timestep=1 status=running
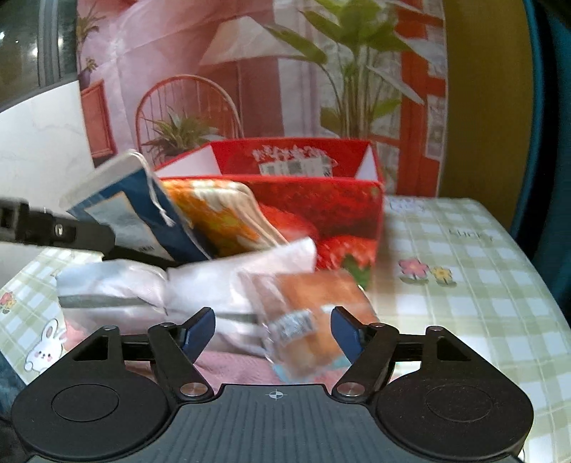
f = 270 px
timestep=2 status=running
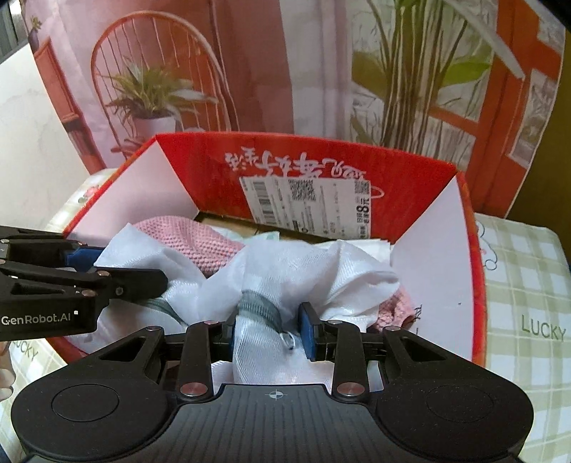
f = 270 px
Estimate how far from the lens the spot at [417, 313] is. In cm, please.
16.5 cm
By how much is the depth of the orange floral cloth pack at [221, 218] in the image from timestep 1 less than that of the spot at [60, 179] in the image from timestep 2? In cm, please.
61.9 cm
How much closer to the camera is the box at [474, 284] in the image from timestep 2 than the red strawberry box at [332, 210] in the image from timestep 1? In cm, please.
13.8 cm
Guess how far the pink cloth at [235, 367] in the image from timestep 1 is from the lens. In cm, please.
19.7 cm
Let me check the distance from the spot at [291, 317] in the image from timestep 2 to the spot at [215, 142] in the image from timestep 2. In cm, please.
19.6 cm
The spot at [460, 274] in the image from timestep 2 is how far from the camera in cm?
13.5 cm
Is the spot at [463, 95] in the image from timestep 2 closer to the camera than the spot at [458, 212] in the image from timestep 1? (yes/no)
yes
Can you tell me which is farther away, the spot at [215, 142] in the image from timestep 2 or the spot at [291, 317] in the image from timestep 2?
the spot at [215, 142] in the image from timestep 2
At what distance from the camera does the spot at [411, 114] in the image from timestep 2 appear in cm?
30.7 cm
